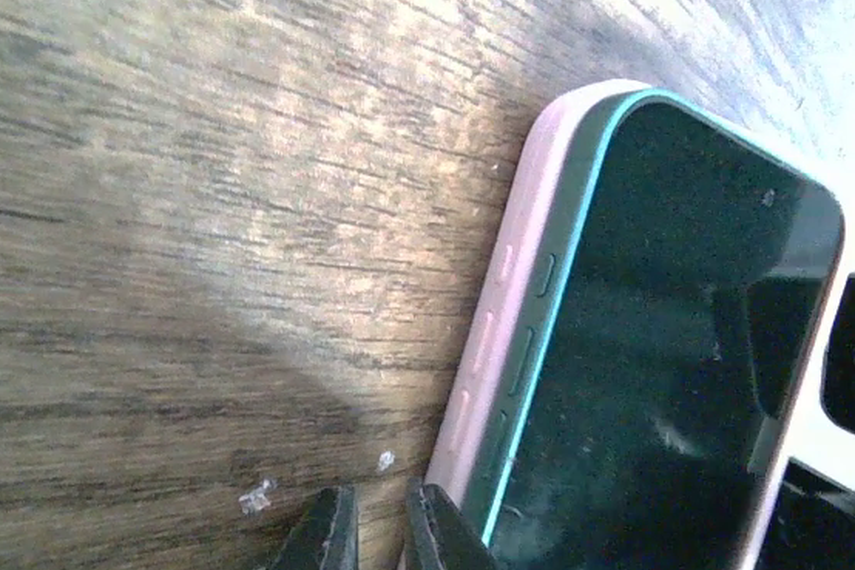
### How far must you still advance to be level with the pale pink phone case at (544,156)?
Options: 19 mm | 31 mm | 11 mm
31 mm

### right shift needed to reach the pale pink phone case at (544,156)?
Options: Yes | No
Yes

